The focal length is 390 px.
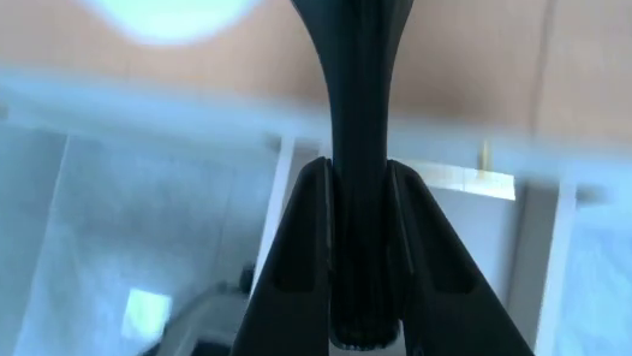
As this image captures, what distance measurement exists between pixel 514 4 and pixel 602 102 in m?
0.07

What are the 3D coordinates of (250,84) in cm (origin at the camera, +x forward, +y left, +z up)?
(25.0, 4.1, 5.9)

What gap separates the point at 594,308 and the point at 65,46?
109.1cm

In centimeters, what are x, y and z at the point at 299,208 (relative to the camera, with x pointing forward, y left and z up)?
(10.8, 0.4, -0.8)

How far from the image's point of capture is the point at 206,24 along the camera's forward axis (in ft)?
0.84

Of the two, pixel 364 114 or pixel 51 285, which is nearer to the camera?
pixel 364 114

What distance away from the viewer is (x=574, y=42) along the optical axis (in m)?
0.21

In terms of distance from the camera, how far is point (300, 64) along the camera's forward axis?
246 millimetres

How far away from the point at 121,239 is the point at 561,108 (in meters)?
1.22

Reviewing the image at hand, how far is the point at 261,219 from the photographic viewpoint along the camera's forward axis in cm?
109.2

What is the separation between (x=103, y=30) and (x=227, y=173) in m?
0.85

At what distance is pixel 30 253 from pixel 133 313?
1.137ft

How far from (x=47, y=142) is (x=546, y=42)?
4.203 feet

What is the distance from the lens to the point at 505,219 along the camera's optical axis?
579 millimetres

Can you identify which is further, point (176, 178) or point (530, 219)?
point (176, 178)

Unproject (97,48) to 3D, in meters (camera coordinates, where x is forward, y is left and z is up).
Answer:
(0.275, 0.150, 0.089)

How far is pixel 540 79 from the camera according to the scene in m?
0.21

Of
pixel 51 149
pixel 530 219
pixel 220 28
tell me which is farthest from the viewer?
pixel 51 149

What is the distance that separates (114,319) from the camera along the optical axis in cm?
116.8

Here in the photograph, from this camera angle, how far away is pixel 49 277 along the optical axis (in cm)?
122.0

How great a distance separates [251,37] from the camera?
0.25 meters

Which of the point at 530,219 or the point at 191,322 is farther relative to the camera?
the point at 191,322

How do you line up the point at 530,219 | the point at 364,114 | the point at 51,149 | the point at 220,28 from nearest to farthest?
1. the point at 364,114
2. the point at 220,28
3. the point at 530,219
4. the point at 51,149
